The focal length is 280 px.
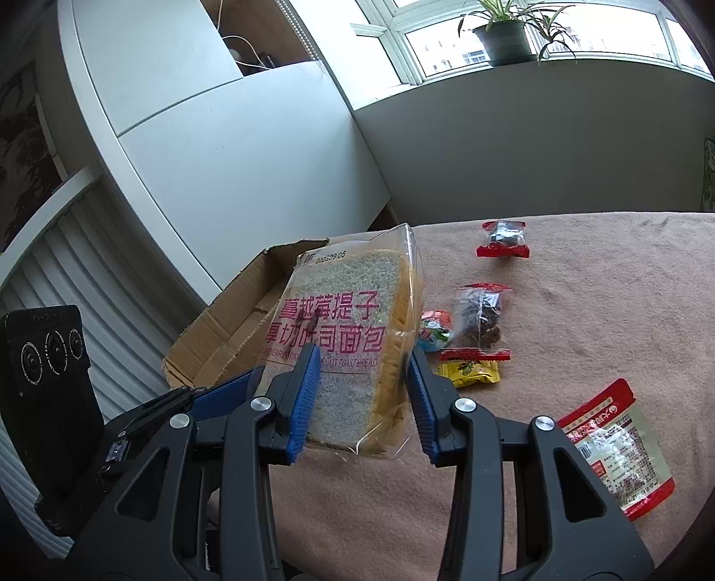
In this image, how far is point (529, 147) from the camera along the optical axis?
1.789 feet

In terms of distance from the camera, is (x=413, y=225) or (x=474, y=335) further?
(x=413, y=225)

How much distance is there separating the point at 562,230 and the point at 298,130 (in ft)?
1.882

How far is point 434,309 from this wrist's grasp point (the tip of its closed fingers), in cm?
15.2

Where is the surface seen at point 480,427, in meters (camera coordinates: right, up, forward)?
(0.035, -0.041, 0.065)

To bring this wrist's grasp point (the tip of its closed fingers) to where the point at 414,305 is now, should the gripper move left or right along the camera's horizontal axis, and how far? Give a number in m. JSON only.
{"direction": "right", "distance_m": 0.023}

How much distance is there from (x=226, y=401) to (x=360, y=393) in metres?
0.084

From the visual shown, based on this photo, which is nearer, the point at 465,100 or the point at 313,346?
the point at 313,346

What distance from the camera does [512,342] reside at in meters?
0.194

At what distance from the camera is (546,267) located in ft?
0.748

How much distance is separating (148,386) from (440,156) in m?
0.913

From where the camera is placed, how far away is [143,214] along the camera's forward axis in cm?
31.2

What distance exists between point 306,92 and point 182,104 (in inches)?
13.52

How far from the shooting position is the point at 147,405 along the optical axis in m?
0.134

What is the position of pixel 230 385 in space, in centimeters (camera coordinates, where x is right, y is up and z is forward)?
(-7.1, -5.7, 13.3)

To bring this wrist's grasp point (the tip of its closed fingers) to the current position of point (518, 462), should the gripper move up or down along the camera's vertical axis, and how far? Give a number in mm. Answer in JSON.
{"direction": "down", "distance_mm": 19}

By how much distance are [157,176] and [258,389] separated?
0.403 metres

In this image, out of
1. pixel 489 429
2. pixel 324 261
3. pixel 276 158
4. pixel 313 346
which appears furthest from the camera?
pixel 276 158

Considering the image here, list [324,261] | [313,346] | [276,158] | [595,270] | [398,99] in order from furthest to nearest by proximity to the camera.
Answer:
[398,99]
[276,158]
[595,270]
[324,261]
[313,346]

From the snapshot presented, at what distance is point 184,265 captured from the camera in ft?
1.223

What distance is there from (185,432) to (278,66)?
94.3 cm

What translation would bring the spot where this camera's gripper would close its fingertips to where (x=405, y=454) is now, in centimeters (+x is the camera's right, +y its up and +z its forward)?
(3.2, -8.4, 3.5)

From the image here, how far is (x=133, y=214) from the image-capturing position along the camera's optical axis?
302mm

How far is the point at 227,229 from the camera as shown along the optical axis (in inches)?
17.43

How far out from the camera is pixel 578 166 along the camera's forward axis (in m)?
0.497

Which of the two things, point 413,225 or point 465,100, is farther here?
point 413,225

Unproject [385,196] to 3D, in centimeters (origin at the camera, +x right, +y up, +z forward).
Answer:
(8.6, 27.4, 85.0)
